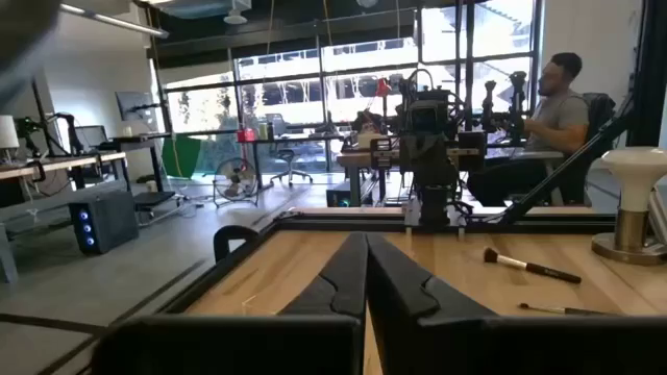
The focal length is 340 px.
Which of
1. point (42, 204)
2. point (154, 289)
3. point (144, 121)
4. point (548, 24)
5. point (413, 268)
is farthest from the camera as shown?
point (144, 121)

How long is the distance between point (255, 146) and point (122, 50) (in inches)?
89.36

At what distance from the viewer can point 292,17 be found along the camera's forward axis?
4230 millimetres

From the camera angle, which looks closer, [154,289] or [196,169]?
[154,289]

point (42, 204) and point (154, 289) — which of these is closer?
point (154, 289)

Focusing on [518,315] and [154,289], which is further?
[154,289]

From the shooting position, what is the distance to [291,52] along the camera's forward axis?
4.292 m

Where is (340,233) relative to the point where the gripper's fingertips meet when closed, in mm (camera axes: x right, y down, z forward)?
(0, 77, 651)

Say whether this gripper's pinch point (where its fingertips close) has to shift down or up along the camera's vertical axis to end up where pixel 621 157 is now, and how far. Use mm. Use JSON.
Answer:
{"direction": "up", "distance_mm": 72}

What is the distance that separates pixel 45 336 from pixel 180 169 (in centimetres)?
312.5

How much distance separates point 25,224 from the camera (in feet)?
9.842

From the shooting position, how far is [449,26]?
3746 mm

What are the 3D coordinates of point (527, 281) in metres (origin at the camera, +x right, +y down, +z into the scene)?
(0.288, 0.136, 0.503)

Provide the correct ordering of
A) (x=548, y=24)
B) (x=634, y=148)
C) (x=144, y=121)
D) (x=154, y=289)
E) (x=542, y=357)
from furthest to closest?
(x=144, y=121)
(x=548, y=24)
(x=154, y=289)
(x=634, y=148)
(x=542, y=357)

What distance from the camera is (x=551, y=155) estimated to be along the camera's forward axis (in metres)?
1.927

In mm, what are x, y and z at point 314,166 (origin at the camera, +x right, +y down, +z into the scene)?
(-281, -321, 4395)

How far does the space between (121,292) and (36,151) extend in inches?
70.40

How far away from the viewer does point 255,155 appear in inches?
169.38

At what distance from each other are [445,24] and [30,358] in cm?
437.6

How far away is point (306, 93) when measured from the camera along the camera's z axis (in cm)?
428.8

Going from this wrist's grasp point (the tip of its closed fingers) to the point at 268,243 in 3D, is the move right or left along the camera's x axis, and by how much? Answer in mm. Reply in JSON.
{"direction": "left", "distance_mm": 157}

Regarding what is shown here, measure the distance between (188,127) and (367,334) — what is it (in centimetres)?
498.5

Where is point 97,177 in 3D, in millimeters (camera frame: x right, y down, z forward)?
(-2494, -139, 3499)

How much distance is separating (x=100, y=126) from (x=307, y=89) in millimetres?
2405

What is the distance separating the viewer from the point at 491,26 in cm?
364.7

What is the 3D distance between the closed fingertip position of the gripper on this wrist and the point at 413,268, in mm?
31

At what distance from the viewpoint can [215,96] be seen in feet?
15.159
